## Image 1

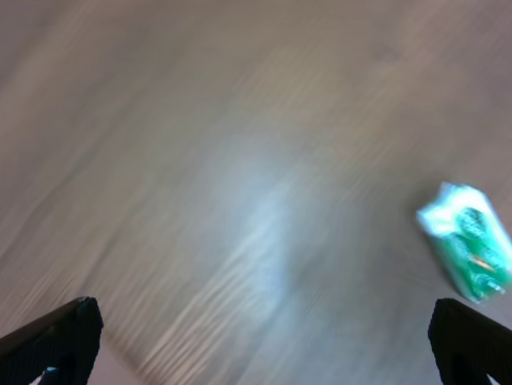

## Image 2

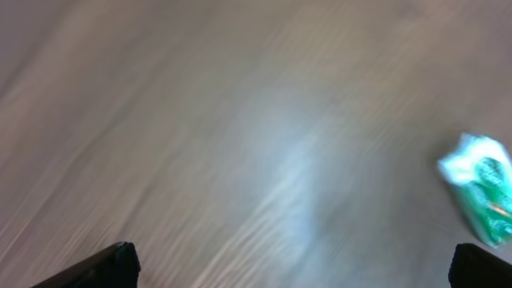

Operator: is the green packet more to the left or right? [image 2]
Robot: Right
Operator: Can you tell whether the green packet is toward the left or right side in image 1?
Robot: Right
